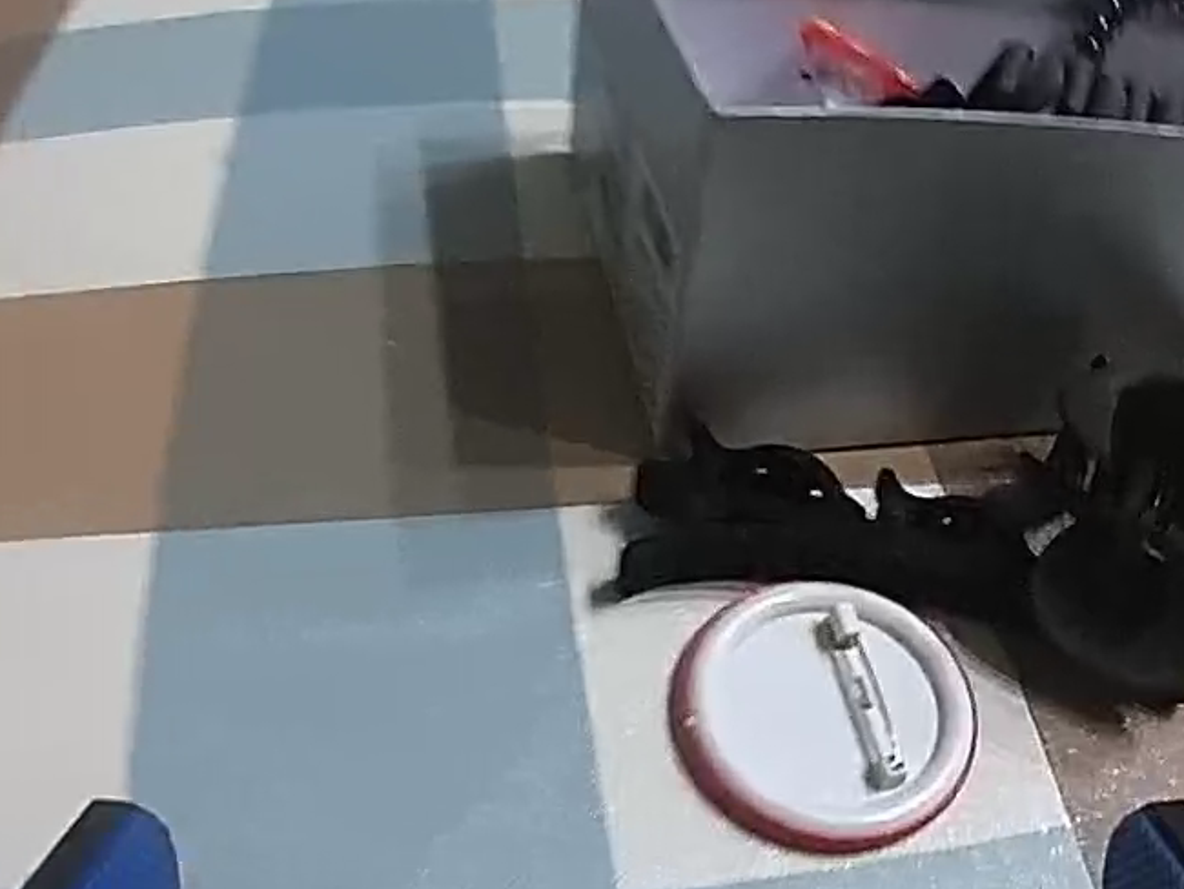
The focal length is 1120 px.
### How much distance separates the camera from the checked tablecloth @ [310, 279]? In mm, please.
205 millimeters.

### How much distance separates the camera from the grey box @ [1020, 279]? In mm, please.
163 millimeters.

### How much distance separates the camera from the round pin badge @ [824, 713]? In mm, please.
151 millimeters.

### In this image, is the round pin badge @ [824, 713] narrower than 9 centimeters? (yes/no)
Yes.

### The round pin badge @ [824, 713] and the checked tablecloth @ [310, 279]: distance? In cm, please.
12.6 centimeters.

